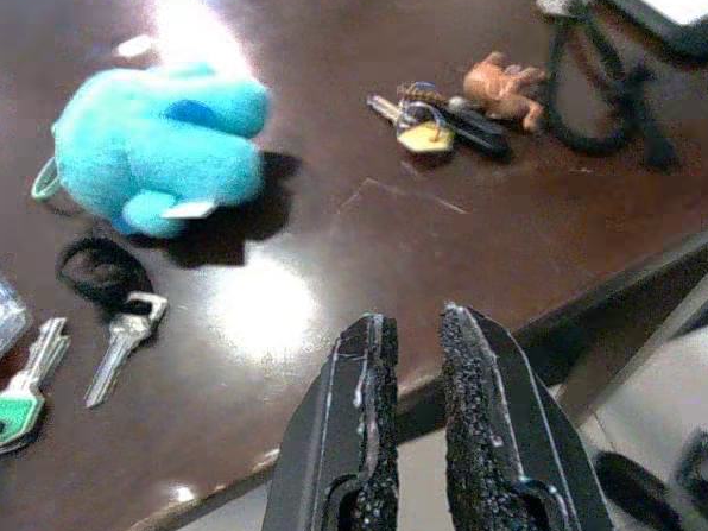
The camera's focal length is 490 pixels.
**Of the two, the point at <71, 65> and the point at <149, 478>, which is closest to the camera?**
The point at <149, 478> is the nearer one.

**I'm checking: the point at <457, 61> further than 30 centimeters from the camera?**
No.

**whether the point at <33, 109> is farther from the viewer than the point at <17, 341>**
Yes.

**dist the point at <457, 61> to the point at <17, 341>? A rough figure will do.**
Around 23 centimeters, point to point.

**What's the distance to the point at <524, 225> from the camera position? A rough figure will do.**
I'd estimate 18 centimeters.

**I want to know how far the point at <49, 25> is from the camera. A rough figure will do.**
The depth is 34 centimeters.

